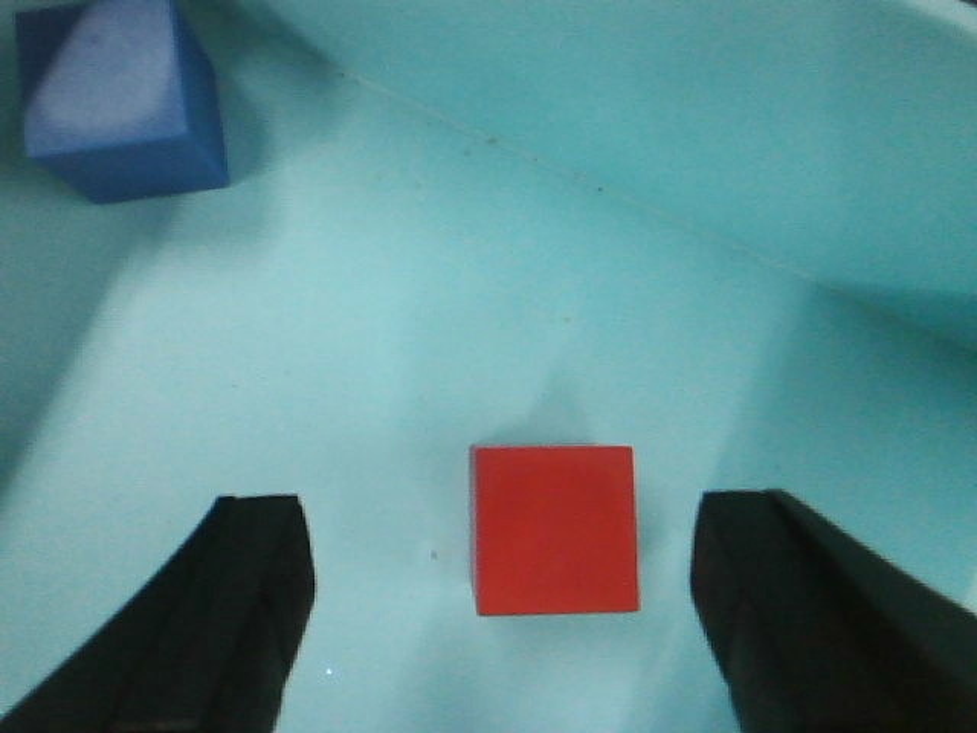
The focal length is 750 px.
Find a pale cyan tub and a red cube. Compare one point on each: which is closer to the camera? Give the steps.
Pale cyan tub: at (669, 229), depth ≈ 22.0 cm
Red cube: at (554, 533), depth ≈ 16.9 cm
Comparison: 16.9 < 22.0
Closer to the camera: red cube
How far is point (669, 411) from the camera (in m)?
0.212
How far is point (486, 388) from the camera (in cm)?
20.9
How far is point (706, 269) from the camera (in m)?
0.219
